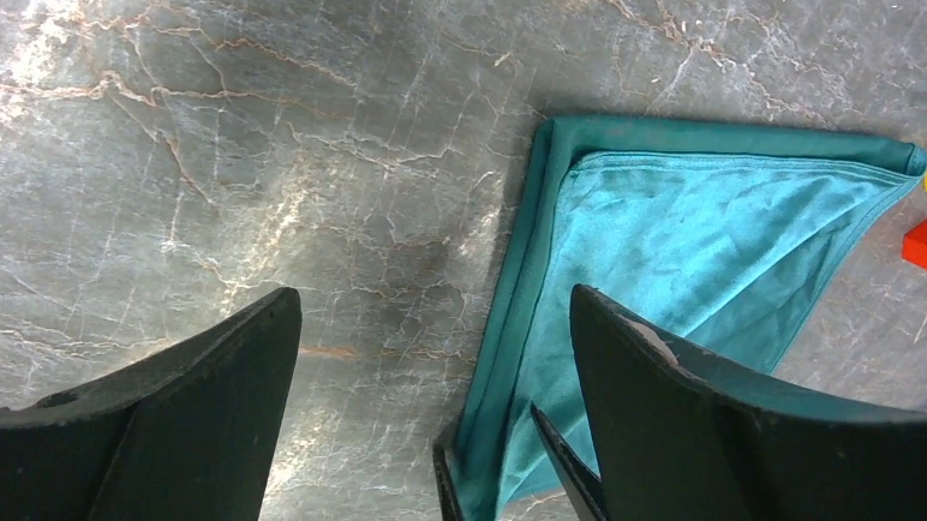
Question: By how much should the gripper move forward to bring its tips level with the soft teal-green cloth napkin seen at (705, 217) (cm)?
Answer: ~8.8 centimetres.

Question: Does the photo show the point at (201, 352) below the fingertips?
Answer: Yes.

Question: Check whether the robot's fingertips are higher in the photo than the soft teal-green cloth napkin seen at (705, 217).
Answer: No.

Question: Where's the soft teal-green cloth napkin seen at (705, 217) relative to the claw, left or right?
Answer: Right.

